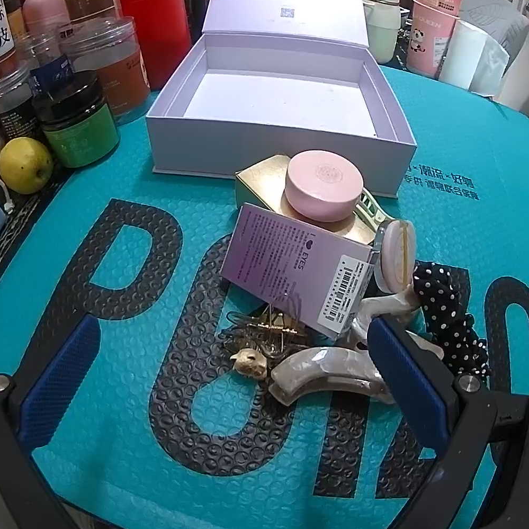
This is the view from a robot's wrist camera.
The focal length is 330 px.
**Width of the lilac carton please. Roughly is fine.**
~49mm

**Which one is farther, camera-wise: the lilac box located at 280,72 or the yellow-green fruit located at 24,158?**
The lilac box

